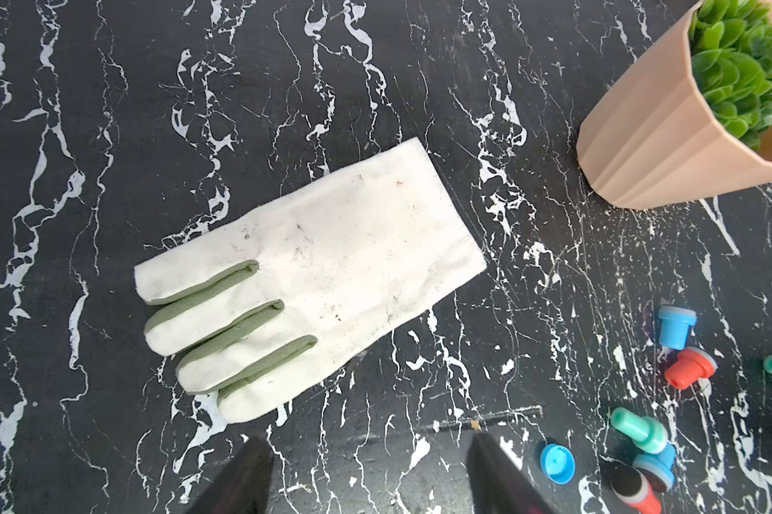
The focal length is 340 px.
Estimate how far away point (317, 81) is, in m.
0.316
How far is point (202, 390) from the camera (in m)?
0.236
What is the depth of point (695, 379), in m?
0.304
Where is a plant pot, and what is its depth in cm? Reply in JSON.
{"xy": [659, 154], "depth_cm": 26.3}
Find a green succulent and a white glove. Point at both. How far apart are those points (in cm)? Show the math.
Green succulent: at (741, 70), depth ≈ 23.3 cm
White glove: at (341, 258), depth ≈ 27.8 cm
Offset across the image ≈ 30.1 cm
Depth offset = 27.8 − 23.3 = 4.5 cm
Distance = √(offset across the image² + depth offset²) = √(30.1² + 4.5²) = 30.4 cm
